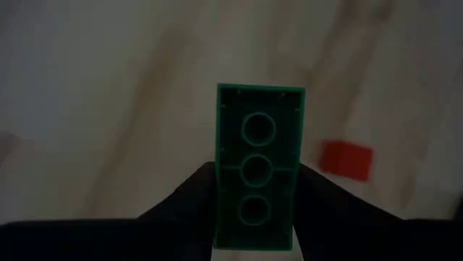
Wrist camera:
**With the gripper opened to 1 cm, will the small red block fit between the fingers? Return a boolean.**
false

